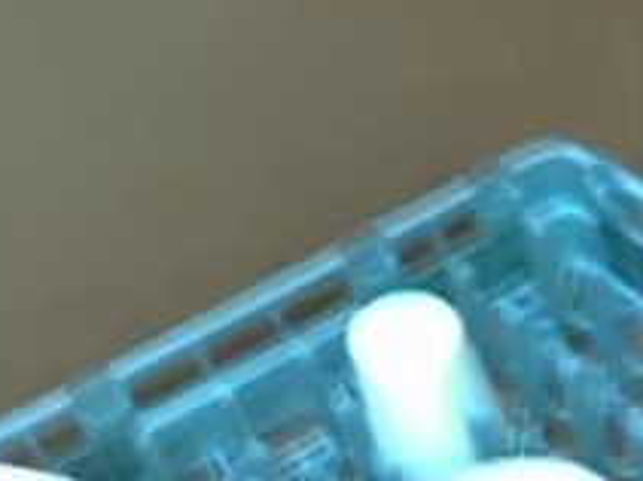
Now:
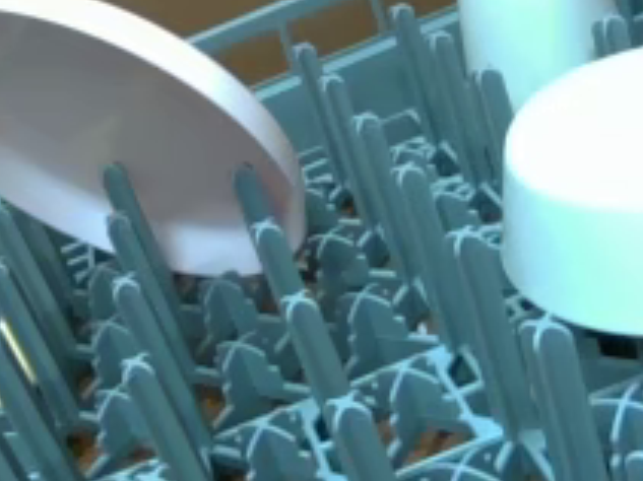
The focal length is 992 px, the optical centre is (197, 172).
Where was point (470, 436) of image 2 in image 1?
out of view
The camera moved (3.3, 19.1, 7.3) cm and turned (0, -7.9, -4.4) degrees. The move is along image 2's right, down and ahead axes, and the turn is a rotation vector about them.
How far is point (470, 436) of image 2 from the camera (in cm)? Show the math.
Match in image 1: out of view, so can't triangulate
Depth by eye ≈ 33.6 cm
